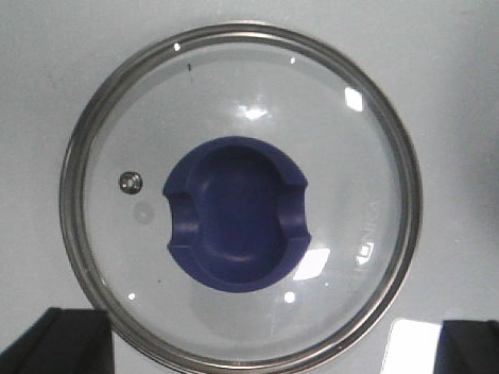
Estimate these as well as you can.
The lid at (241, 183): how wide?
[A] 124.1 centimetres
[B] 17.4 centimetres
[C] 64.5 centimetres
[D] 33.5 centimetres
B
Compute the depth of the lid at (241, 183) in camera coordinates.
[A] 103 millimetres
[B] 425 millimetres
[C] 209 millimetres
C
